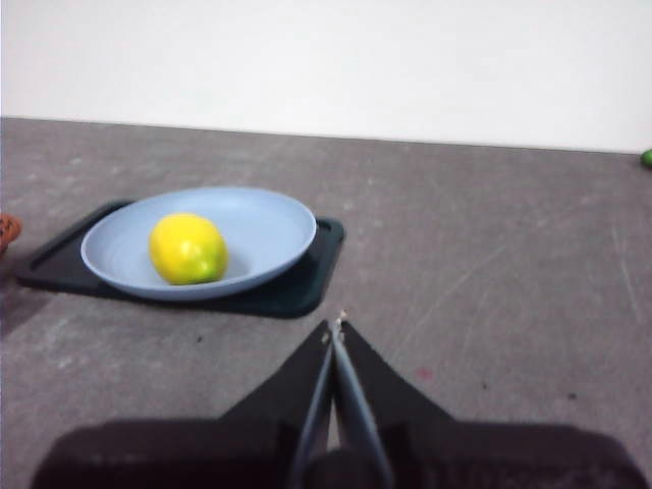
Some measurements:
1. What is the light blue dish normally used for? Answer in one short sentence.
It is normally used for holding or serving food.
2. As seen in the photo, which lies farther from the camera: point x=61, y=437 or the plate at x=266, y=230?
The plate at x=266, y=230
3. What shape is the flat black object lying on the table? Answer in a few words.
Rectangular with rounded corners
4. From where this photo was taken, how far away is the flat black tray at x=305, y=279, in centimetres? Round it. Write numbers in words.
Thirty-nine centimetres
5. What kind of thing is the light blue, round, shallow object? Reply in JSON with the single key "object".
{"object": "plate"}
